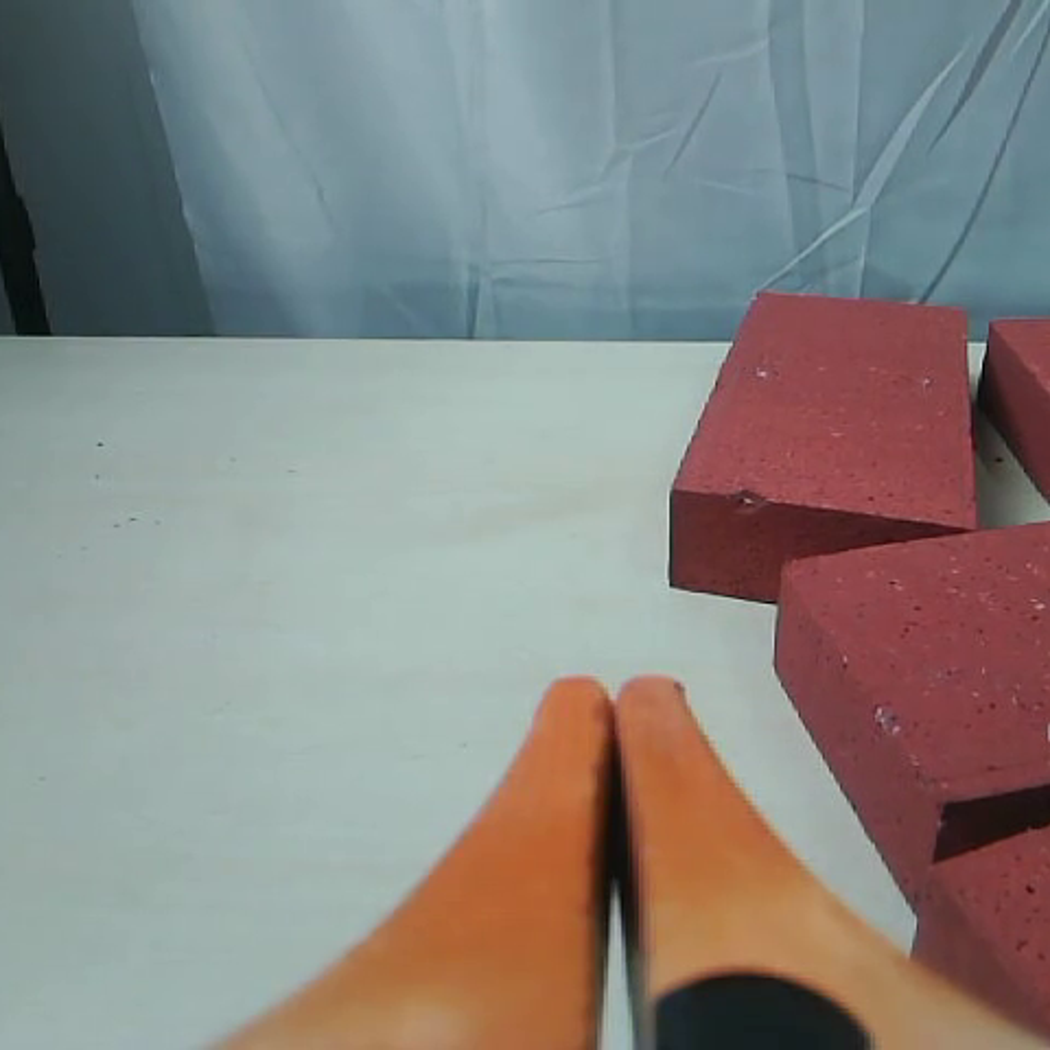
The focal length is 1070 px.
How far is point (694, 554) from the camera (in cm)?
44.9
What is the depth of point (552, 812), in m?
0.087
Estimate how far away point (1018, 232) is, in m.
0.697
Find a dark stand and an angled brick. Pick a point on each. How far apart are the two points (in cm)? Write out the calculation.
Dark stand: at (5, 222), depth: about 71.9 cm
Angled brick: at (836, 425), depth: about 48.5 cm
Offset across the image: about 52.0 cm
Depth offset = 71.9 - 48.5 = 23.4 cm
Distance = sqrt(offset across the image^2 + depth offset^2) = sqrt(52.0^2 + 23.4^2) = 57.0 cm
